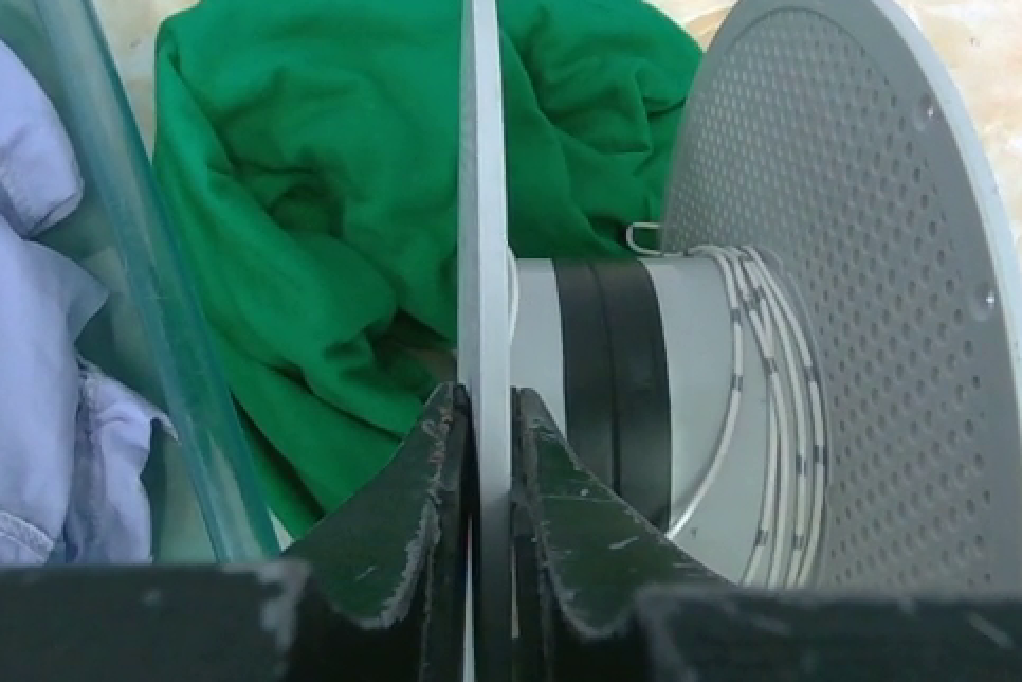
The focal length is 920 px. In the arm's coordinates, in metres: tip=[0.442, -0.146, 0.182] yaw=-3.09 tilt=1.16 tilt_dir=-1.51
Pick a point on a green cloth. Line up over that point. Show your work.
Green cloth: pixel (307, 64)
Where the gripper would land: (498, 489)
Offset right in the image ~ -0.054 m
Offset up in the image ~ 0.115 m
Image right, in the arm's axes = (cos(yaw), sin(yaw)) = (cos(-3.09), sin(-3.09)) = (-0.999, -0.052)
Image up, in the arm's axes = (-sin(yaw), cos(yaw)) = (0.052, -0.999)
Move = offset right * image right + offset up * image up = -0.054 * (-0.999, -0.052) + 0.115 * (0.052, -0.999) = (0.060, -0.112) m
Goal = tip + move = (0.442, -0.146) + (0.060, -0.112) = (0.502, -0.258) m
Distance to move = sqrt(0.060**2 + (-0.112)**2) = 0.127 m
Lined up before moving (within 0.02 m)? 0.127 >= 0.02, so no
